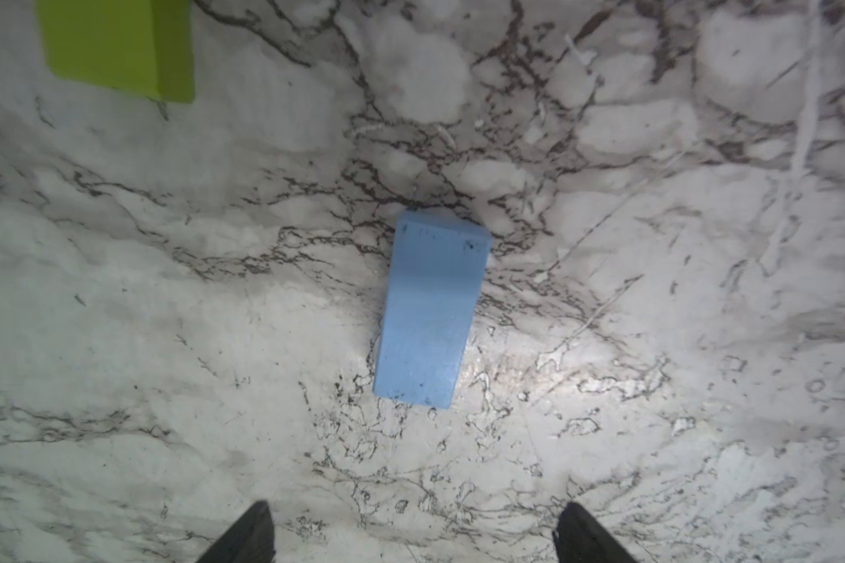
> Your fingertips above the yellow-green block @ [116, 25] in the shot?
no
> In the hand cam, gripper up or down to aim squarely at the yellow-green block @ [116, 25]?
up
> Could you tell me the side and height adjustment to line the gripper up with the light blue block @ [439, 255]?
right by 0.9 cm; up by 5.3 cm
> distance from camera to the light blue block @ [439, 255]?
11.0 cm
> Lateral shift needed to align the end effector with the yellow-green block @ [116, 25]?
left by 7.3 cm
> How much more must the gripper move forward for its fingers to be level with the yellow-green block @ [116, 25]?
5.2 cm
